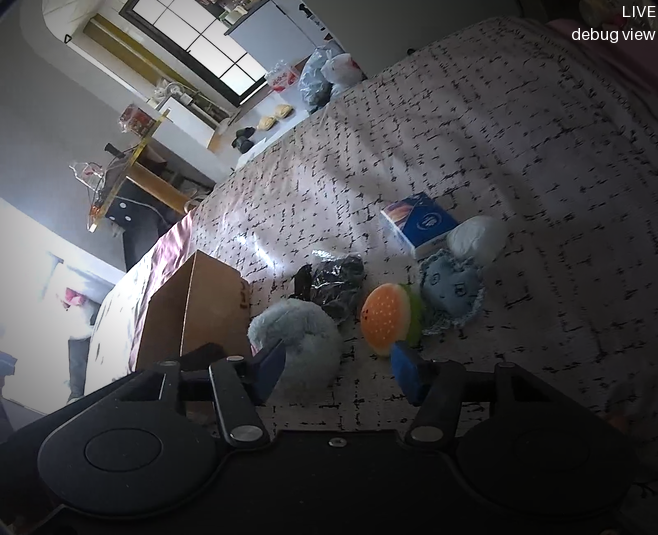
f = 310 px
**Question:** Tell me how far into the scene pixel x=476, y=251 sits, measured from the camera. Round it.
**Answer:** Approximately 21 cm.

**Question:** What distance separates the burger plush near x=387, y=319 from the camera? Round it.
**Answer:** 23 cm or so.

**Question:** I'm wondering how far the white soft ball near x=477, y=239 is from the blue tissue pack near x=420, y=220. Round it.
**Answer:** It's about 7 cm.

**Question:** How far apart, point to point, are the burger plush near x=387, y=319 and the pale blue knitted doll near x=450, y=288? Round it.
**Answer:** Approximately 5 cm.

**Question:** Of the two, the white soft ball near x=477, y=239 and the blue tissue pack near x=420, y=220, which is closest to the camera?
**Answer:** The white soft ball is the nearer one.

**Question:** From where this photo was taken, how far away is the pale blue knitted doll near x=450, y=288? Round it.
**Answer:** The camera is 21 cm from the pale blue knitted doll near x=450, y=288.

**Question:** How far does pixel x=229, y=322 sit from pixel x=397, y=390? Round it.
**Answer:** Straight line: 21 cm.

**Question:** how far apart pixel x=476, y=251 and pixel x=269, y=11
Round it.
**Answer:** About 259 cm, straight-line.

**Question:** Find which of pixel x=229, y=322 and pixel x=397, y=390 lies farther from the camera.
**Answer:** The more distant is pixel x=229, y=322.

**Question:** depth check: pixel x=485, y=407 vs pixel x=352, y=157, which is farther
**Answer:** Pixel x=352, y=157 is more distant.

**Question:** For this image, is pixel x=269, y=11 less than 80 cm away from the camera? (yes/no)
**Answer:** no

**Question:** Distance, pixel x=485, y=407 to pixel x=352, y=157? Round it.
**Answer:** The distance is about 36 cm.

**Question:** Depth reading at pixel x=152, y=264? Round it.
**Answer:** Approximately 81 cm.

